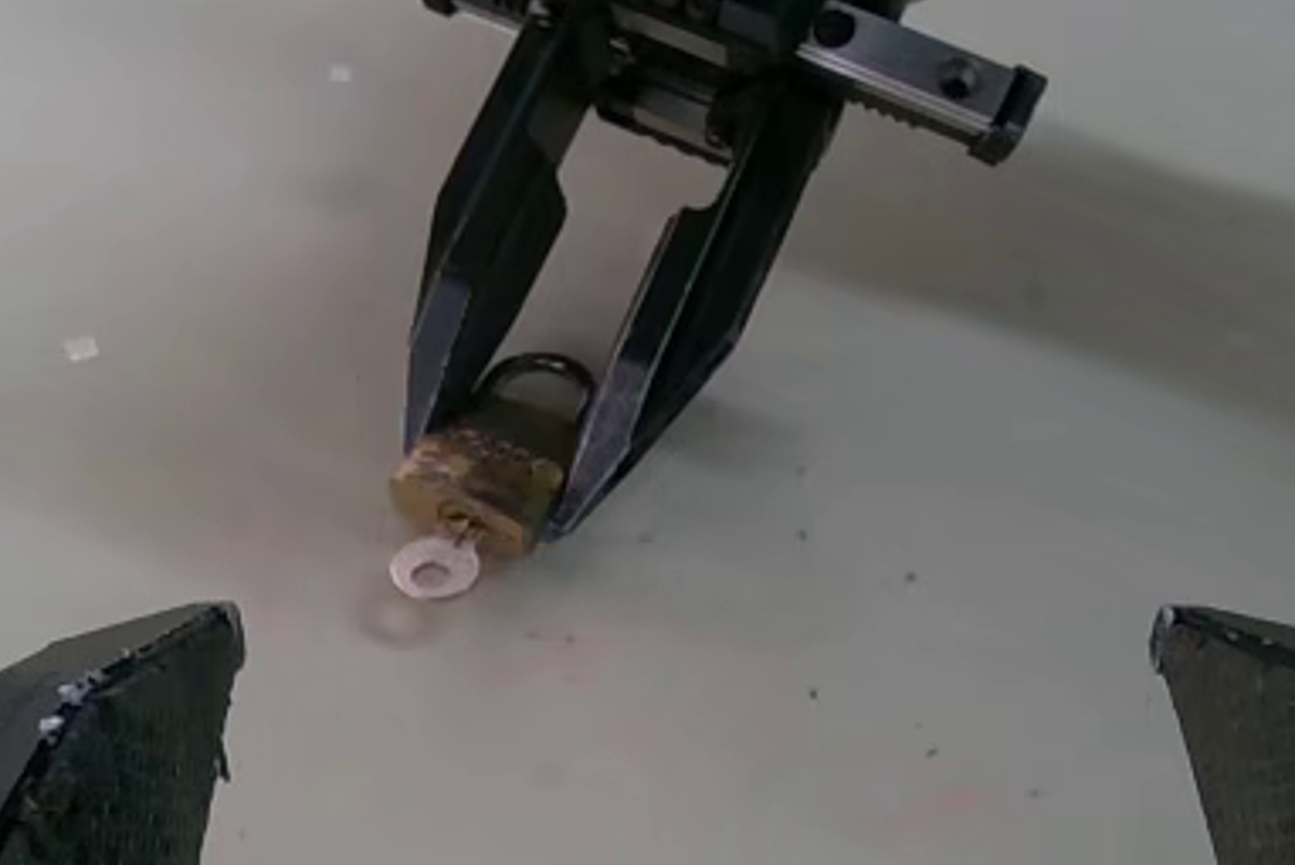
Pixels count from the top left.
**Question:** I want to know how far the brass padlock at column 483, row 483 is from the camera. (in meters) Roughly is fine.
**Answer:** About 0.20 m.

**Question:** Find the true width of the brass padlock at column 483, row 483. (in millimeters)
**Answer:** About 20 mm.

